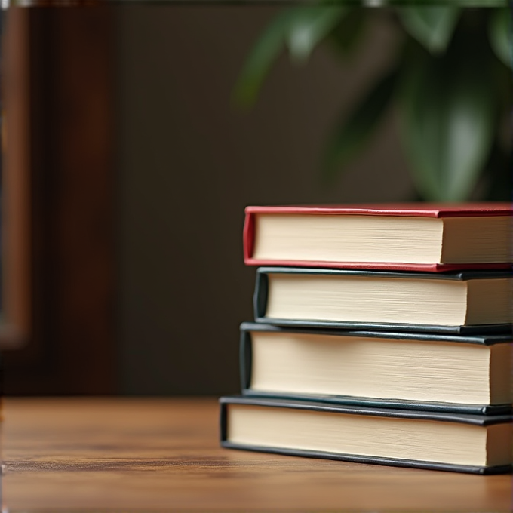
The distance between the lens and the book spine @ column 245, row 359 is 1.08 m.
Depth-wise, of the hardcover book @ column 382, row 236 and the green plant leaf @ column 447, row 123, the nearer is the hardcover book.
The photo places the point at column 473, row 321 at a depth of 1.02 m.
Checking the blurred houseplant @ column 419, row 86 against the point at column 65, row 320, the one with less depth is the blurred houseplant @ column 419, row 86.
